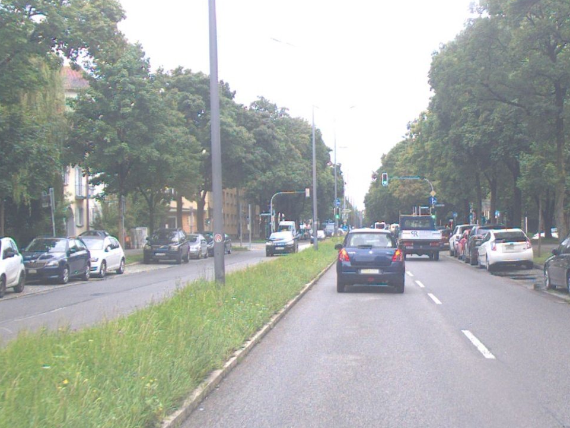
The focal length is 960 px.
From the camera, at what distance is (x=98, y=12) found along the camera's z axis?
91.4 feet

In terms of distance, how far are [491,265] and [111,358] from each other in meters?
29.8

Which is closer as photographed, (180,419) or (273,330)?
(180,419)

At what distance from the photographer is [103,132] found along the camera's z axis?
160 ft

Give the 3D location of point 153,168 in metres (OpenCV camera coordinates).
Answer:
(-6.64, -2.20, 49.73)

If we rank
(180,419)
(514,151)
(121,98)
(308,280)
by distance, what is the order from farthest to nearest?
(121,98), (514,151), (308,280), (180,419)

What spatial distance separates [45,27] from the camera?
28180mm

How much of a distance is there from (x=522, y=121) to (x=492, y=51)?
543cm

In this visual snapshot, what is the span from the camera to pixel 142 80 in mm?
49895

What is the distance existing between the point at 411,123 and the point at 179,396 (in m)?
66.0

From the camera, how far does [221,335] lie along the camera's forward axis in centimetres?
1090

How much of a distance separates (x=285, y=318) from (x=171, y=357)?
26.8 feet

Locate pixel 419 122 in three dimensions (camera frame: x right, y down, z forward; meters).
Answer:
(9.84, -6.44, 69.97)

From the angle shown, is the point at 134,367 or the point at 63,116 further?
the point at 63,116

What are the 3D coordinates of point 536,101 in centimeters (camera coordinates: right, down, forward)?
(959, -412, 3590)

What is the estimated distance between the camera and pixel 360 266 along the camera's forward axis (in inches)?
881

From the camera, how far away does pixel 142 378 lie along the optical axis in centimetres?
724

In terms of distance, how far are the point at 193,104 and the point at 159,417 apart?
190 ft

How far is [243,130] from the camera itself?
213 feet

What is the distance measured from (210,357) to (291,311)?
8526mm

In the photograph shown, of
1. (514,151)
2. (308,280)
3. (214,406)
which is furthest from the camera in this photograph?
(514,151)

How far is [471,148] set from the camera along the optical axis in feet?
146

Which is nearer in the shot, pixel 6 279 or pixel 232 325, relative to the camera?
pixel 232 325
